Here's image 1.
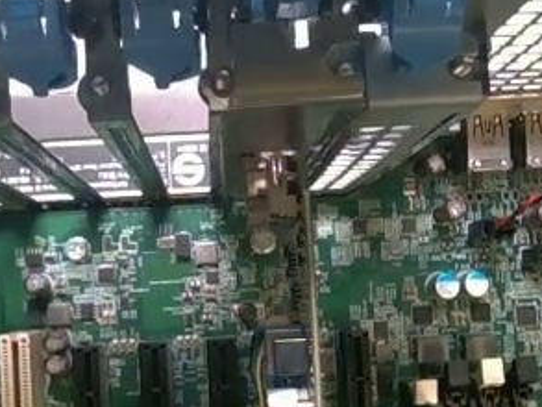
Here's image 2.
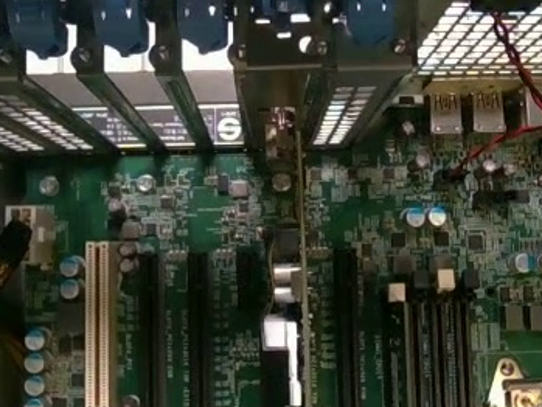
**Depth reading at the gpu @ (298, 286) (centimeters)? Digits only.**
18.8

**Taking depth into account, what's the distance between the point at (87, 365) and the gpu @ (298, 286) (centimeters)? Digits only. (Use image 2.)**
10.8

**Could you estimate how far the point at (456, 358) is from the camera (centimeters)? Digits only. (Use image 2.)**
25.5

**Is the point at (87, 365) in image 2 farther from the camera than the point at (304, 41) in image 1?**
Yes

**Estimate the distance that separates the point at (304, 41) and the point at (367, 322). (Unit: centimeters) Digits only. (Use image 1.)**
12.7

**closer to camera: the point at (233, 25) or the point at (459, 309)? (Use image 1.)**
point at (233, 25)

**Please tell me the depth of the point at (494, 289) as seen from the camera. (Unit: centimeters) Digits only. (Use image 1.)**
23.4

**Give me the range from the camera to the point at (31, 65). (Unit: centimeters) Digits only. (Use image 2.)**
15.9

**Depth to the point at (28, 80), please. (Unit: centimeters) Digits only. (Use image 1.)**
11.3

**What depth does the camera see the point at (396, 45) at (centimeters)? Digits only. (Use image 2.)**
15.8

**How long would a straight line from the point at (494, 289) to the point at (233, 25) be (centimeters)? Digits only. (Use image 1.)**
14.8

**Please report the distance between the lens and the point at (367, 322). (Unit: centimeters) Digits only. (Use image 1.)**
23.0

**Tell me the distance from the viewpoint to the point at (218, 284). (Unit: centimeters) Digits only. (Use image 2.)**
26.0

